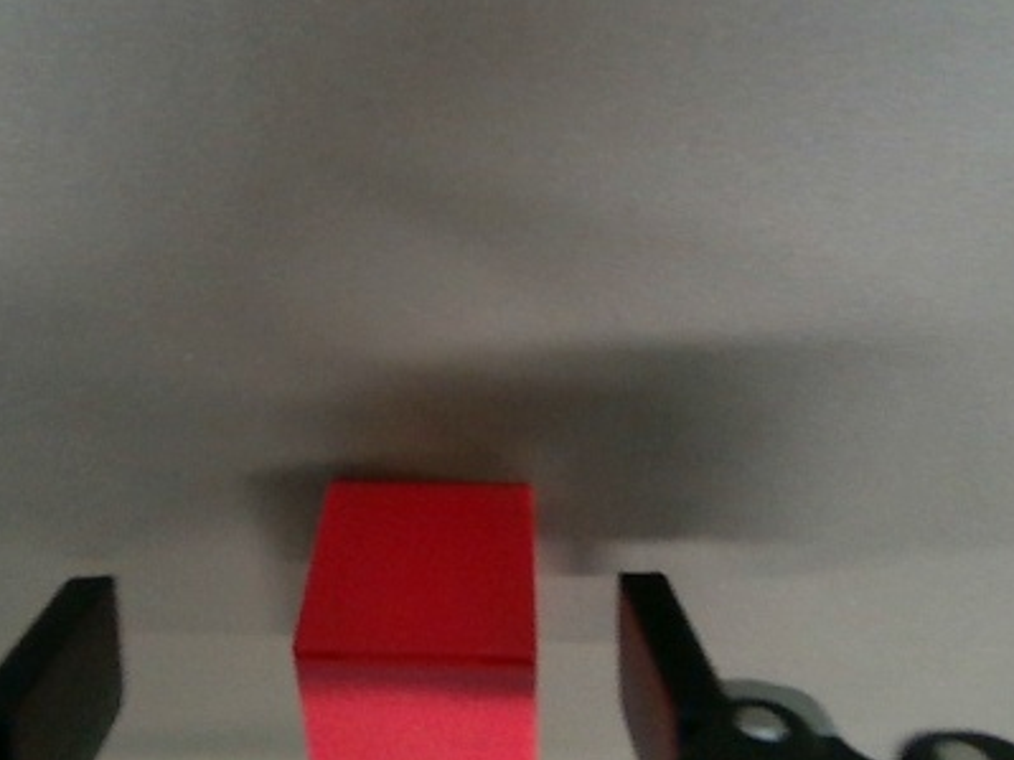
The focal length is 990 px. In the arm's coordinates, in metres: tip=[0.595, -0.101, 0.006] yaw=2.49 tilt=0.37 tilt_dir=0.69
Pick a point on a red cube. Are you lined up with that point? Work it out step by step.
Red cube: at (418, 596)
Where the gripper would land: (368, 601)
Offset right in the picture ≈ 0.010 m
Offset up in the picture ≈ 0.016 m
Picture right, in the arm's axes = (cos(yaw), sin(yaw)) = (cos(2.49), sin(2.49)) = (-0.795, 0.606)
Picture up, in the arm's axes = (-sin(yaw), cos(yaw)) = (-0.606, -0.795)
Move = offset right × picture right + offset up × picture up = 0.010 × (-0.795, 0.606) + 0.016 × (-0.606, -0.795) = (-0.018, -0.007) m
Target = tip + move = (0.595, -0.101) + (-0.018, -0.007) = (0.577, -0.108) m
Distance to move = √((-0.018)² + (-0.007)²) = 0.019 m
Lined up (within 0.02 m)? 0.019 < 0.02, so yes
